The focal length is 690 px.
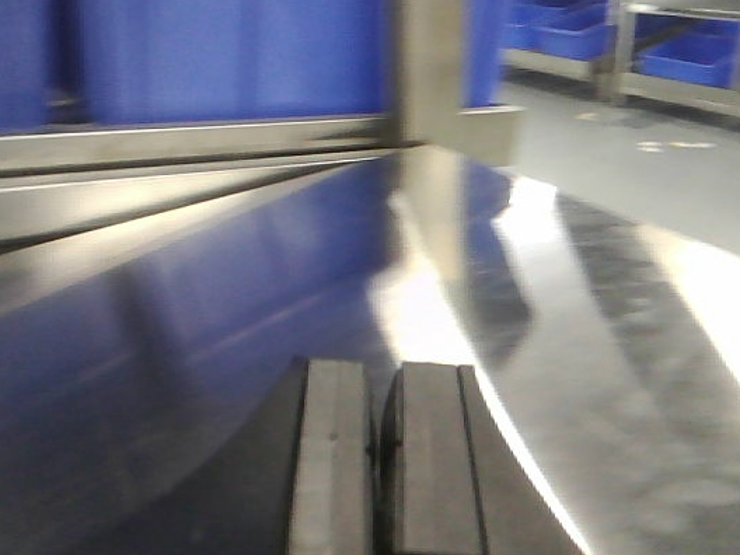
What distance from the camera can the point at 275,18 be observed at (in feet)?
2.06

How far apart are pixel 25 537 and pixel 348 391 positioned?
21.1 centimetres

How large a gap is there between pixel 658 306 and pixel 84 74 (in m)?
0.49

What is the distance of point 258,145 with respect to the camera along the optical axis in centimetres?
62.3

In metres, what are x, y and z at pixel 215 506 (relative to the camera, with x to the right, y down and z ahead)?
(-0.016, 0.024, 0.074)

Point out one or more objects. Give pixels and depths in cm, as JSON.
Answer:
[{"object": "steel tabletop", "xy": [601, 373], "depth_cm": 34.3}]

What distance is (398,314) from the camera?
402 millimetres

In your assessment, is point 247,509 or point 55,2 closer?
point 247,509

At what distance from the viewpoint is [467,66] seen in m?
0.72

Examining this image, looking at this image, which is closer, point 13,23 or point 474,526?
point 474,526

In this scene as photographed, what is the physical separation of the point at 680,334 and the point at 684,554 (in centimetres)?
15.5

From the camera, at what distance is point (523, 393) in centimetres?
32.9

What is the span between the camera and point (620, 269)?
449 millimetres

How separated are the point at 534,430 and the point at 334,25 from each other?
1.570 ft

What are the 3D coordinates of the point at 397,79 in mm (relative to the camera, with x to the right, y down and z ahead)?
(27, -191, 662)

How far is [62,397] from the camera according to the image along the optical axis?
1.089 feet

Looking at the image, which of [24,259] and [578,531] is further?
[24,259]

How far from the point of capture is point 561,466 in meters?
0.28
